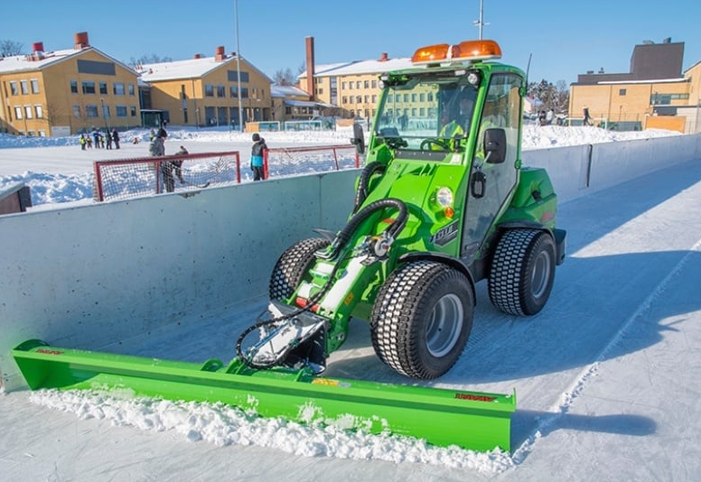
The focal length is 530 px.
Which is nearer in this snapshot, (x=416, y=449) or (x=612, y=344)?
(x=416, y=449)

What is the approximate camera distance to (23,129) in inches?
2024

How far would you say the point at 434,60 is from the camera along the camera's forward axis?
4706mm

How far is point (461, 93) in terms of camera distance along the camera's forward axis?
15.0ft

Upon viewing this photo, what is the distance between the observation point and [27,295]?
3.83 m

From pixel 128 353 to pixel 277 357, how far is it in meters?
1.62

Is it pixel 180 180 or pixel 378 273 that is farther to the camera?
pixel 180 180

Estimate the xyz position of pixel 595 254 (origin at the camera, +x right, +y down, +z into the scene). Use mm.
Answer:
(3387, 193, 7349)

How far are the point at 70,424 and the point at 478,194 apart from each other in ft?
11.2

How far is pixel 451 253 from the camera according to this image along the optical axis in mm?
4351

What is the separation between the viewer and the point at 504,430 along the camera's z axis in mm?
2986

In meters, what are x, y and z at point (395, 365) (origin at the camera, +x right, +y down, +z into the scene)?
(0.31, 0.87, 3.72)

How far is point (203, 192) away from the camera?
5.02 m

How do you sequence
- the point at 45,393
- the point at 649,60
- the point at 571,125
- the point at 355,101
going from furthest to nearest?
the point at 355,101 > the point at 649,60 > the point at 571,125 > the point at 45,393

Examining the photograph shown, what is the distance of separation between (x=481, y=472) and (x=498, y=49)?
326 centimetres

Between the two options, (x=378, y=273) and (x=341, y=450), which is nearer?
(x=341, y=450)

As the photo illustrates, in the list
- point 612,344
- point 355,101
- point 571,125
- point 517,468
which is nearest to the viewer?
point 517,468

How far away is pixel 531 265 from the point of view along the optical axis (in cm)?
482

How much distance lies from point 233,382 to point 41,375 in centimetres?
150

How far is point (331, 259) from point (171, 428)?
159cm

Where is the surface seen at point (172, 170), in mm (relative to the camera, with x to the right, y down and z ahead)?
(-3590, -1427, 10764)

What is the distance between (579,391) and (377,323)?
1509mm

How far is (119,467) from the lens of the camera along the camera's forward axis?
9.81ft
